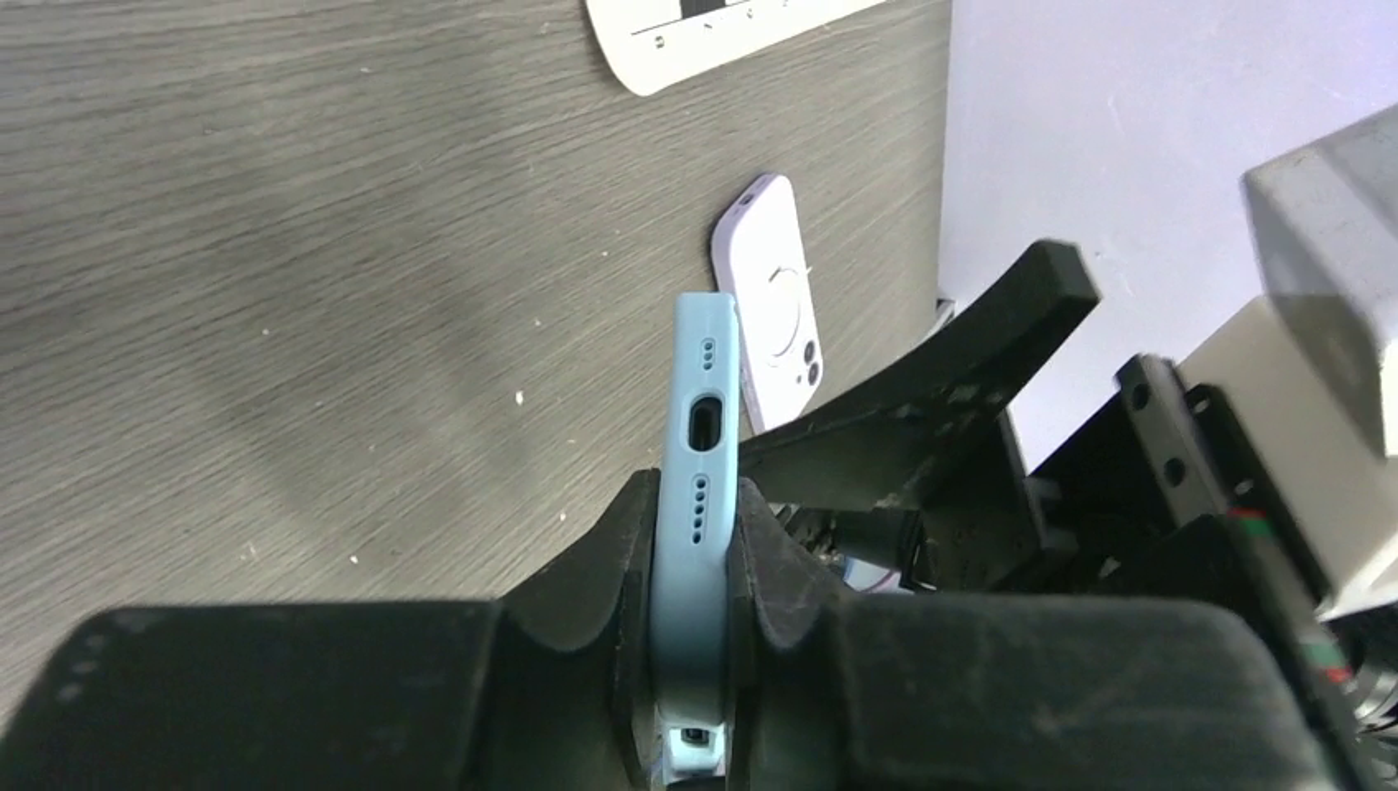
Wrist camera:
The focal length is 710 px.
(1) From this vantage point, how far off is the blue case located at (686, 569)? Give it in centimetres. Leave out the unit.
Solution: 10.4
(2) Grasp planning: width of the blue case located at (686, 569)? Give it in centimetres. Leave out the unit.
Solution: 1.2
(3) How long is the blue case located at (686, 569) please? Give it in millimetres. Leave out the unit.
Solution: 75
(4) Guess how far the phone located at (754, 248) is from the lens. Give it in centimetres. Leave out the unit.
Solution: 36.9
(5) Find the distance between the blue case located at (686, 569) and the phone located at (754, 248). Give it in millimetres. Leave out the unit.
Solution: 285
